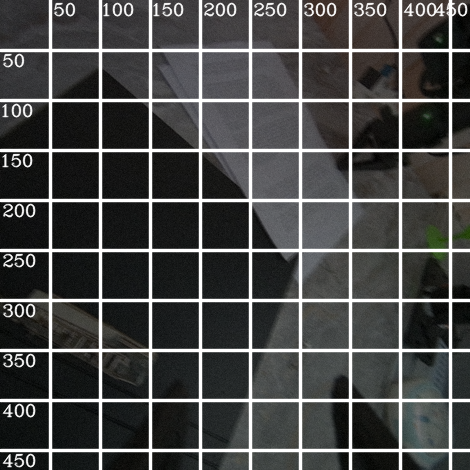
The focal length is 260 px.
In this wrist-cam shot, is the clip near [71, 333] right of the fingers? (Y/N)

N

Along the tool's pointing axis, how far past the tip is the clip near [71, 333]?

I'd say 3.9 inches.

